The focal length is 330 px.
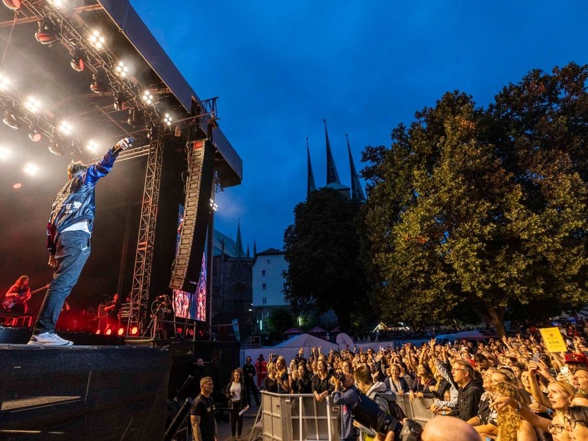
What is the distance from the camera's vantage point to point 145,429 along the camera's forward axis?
2551mm

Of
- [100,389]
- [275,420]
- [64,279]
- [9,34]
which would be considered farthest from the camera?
[9,34]

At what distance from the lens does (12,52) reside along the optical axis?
10.0 meters

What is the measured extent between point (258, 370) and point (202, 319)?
11.3 feet

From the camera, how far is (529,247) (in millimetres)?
14077

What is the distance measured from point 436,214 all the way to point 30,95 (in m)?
16.3

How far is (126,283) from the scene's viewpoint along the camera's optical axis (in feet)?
45.8

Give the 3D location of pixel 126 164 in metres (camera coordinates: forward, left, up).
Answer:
(14.32, 7.73, 2.55)

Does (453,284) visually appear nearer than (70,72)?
No

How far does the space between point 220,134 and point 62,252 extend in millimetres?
13498

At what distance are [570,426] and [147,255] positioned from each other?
11.8 m

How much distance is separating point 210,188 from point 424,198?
971 cm

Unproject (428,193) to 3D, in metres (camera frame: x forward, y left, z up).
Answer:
(15.69, -6.13, 1.27)

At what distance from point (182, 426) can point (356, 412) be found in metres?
3.92

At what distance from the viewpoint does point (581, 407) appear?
2.81 metres

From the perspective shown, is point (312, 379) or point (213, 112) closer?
point (312, 379)

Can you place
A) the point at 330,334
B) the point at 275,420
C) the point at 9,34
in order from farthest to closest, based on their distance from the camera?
the point at 330,334, the point at 9,34, the point at 275,420

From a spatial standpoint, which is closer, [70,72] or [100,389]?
[100,389]

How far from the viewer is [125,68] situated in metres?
10.2

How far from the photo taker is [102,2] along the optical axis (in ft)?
27.8

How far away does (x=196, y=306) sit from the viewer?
46.8 feet

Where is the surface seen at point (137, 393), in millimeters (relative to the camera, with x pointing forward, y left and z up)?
(2519, 1266, -1394)

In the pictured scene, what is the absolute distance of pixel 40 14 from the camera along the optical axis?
810 centimetres
